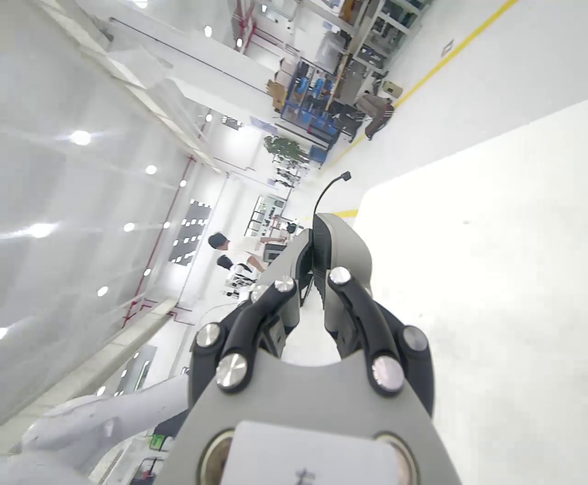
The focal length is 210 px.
From the camera, the potted plant at pixel x=285, y=149 is more distant than the shelving at pixel x=321, y=87 by 1.48 m.
The distance from the camera to the surface at x=404, y=245 is 0.54 m.
The straight-line distance between the shelving at pixel x=321, y=87 and the potted plant at pixel x=285, y=149 is 1.89 m.
The z-distance from the camera to the surface at x=152, y=23 is 4.15 m.
Given the surface at x=88, y=399 and the surface at x=319, y=116, the farther one from the lens is the surface at x=319, y=116.
The surface at x=111, y=176 is at a depth of 5.05 m.
Checking the surface at x=509, y=115 against the surface at x=222, y=142, the one with less depth is the surface at x=509, y=115.
